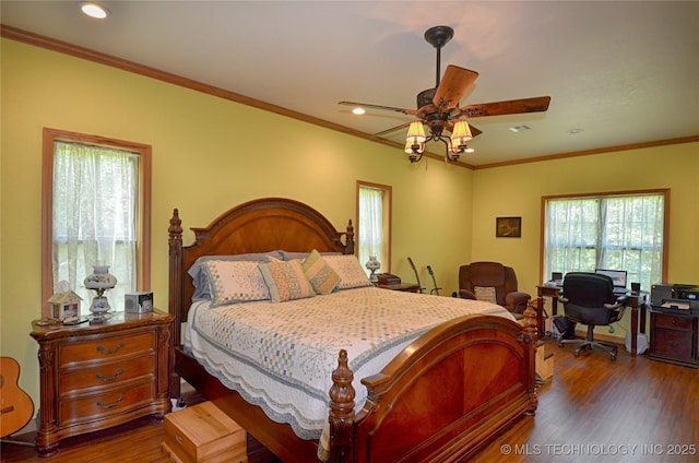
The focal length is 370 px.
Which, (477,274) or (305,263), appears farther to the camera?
(477,274)

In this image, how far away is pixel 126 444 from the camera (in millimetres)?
2471

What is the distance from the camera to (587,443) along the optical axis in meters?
2.57

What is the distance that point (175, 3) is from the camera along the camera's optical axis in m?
2.19

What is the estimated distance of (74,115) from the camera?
9.04ft

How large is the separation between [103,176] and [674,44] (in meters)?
4.25

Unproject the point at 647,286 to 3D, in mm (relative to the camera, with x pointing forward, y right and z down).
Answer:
(5031, 3998, 741)

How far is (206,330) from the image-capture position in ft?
9.04

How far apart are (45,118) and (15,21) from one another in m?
0.60

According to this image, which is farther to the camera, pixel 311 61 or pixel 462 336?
pixel 311 61

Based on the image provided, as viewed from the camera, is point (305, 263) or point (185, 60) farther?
point (305, 263)

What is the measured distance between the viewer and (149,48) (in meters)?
2.73

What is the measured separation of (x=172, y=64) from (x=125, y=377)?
7.85 ft

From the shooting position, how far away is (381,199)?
5270mm

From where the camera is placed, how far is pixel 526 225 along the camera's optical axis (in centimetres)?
614

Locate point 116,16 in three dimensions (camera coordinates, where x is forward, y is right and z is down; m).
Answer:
(2.33, -1.45, -1.34)

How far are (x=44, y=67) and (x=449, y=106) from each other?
2.80 m

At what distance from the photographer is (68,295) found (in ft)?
8.37

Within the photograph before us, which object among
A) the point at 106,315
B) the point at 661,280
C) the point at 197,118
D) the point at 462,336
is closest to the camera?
the point at 462,336

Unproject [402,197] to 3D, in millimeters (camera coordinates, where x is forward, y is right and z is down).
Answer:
(5449, 771, -501)

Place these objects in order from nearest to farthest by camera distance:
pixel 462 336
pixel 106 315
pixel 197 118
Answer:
pixel 462 336 < pixel 106 315 < pixel 197 118

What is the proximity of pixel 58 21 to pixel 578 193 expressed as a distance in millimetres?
6184

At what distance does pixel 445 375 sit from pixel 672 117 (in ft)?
13.0
